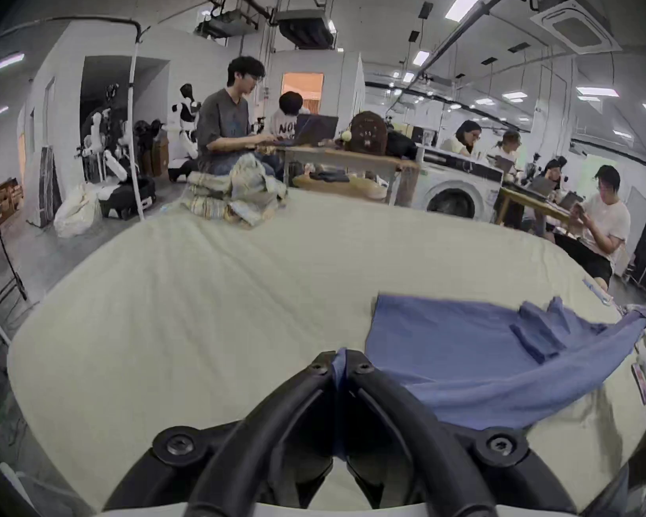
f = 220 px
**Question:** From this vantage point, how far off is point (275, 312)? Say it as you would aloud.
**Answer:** Fourteen inches

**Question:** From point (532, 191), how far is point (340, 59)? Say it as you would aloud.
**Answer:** Two hundred twenty inches

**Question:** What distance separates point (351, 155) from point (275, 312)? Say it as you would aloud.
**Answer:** Forty-three inches

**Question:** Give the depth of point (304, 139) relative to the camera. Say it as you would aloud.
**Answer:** Forty-nine inches

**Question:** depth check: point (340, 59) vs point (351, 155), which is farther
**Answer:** Point (340, 59)

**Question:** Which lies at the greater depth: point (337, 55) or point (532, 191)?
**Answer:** Point (337, 55)

